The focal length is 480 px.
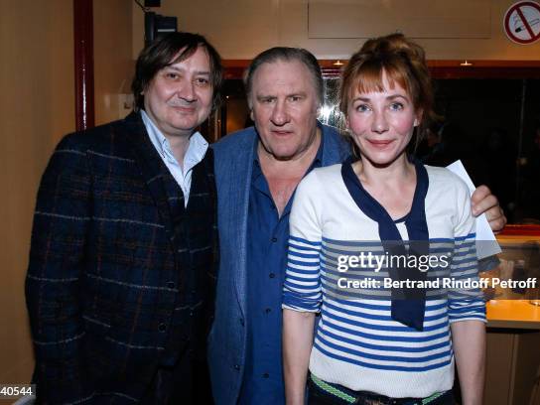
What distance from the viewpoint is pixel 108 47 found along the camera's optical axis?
3696 millimetres

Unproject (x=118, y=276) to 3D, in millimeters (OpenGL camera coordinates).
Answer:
(-451, -221, -1426)

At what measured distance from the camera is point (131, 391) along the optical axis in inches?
58.4

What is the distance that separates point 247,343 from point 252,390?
0.18m

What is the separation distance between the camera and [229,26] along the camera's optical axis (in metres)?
4.14

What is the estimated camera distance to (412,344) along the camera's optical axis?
3.89ft

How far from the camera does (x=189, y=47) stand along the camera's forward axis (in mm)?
1589

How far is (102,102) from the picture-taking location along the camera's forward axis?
141 inches

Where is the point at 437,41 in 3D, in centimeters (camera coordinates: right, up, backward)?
(139, 134, -396)

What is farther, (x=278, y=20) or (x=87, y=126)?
(x=278, y=20)

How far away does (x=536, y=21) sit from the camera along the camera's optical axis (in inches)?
152

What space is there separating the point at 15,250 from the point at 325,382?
187 centimetres

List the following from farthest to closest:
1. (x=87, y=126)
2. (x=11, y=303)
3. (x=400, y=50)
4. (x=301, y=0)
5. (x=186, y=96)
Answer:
(x=301, y=0) > (x=87, y=126) > (x=11, y=303) > (x=186, y=96) > (x=400, y=50)

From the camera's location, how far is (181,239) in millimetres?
1498

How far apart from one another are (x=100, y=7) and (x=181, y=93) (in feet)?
8.05

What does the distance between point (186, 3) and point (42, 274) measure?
3.44 metres

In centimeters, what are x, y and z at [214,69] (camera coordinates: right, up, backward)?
(-20, 47, -169)

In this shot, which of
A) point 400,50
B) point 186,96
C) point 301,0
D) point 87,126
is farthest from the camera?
point 301,0

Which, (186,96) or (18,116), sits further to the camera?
(18,116)

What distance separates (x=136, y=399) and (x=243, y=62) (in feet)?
10.6

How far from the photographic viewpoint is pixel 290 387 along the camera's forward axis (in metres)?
1.34

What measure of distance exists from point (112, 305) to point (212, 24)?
329 centimetres

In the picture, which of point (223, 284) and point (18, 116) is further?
point (18, 116)
